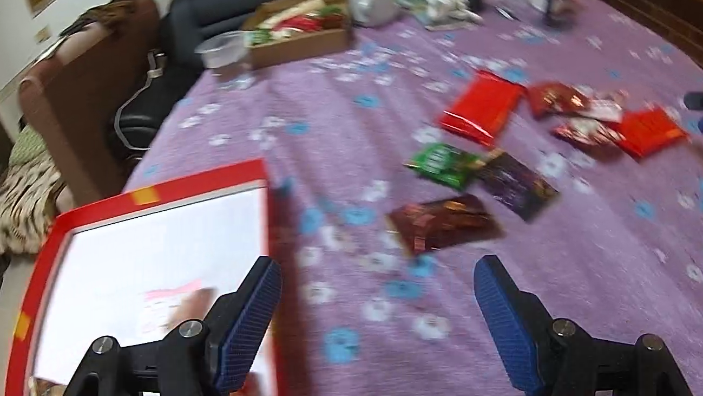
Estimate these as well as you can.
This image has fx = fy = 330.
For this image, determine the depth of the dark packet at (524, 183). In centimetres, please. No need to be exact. Roughly 24 centimetres.
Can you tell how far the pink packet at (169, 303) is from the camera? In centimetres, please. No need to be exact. Roughly 19 centimetres.
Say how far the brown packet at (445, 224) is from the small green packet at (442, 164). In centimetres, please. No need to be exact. Roughly 6 centimetres.
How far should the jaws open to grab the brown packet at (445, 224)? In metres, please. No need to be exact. Roughly 0.03 metres.
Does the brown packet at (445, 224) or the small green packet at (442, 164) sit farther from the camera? The small green packet.
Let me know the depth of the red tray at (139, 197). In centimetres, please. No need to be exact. Roughly 25 centimetres.
